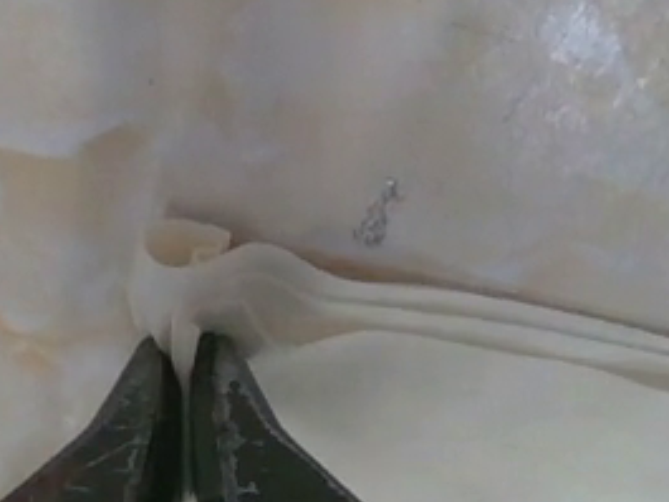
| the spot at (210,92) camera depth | 13 cm. |
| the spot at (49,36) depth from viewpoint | 13 cm. |
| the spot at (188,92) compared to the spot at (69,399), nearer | The spot at (188,92). |
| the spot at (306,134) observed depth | 13 cm. |
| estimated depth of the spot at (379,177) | 14 cm. |
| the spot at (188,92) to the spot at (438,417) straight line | 6 cm. |
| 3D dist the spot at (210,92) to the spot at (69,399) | 5 cm. |
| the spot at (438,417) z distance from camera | 16 cm. |
